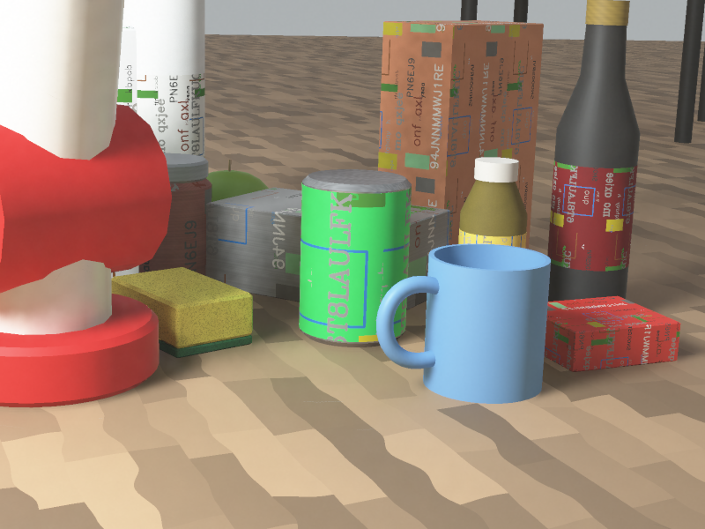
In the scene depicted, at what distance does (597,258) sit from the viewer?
852 mm

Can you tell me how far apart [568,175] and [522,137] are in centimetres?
20.3

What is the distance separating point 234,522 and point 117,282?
0.315 metres

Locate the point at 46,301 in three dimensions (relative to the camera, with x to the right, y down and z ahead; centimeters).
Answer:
(-17.5, 2.1, 67.3)

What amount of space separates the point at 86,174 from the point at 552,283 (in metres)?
0.372

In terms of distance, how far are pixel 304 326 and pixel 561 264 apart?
200mm

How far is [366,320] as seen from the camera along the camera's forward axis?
78.2 cm

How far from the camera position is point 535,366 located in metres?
0.699

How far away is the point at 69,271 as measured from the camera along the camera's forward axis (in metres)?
0.676

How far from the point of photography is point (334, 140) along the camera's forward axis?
1840 millimetres

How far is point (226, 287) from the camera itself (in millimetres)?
793

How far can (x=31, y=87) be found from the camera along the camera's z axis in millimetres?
637

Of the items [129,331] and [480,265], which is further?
[480,265]

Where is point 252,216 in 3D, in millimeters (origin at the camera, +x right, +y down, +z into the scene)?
(-77, -37, 903)

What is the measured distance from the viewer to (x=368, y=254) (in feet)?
2.531

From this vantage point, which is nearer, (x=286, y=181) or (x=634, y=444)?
(x=634, y=444)

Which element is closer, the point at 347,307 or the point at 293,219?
the point at 347,307
